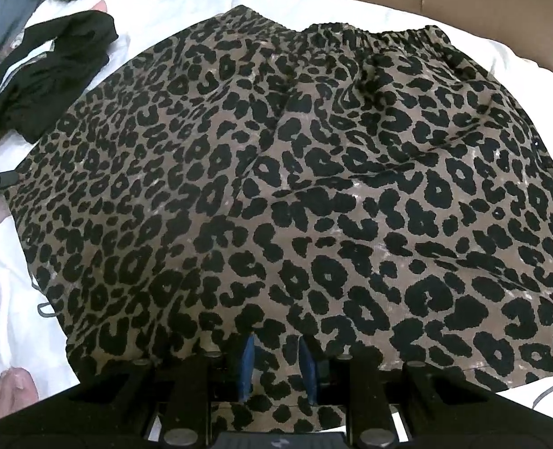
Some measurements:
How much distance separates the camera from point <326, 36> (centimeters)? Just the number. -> 31.2
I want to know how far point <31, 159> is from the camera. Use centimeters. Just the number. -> 33.9
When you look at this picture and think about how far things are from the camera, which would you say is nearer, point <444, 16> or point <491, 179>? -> point <491, 179>
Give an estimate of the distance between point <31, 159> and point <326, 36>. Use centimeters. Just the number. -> 37.5
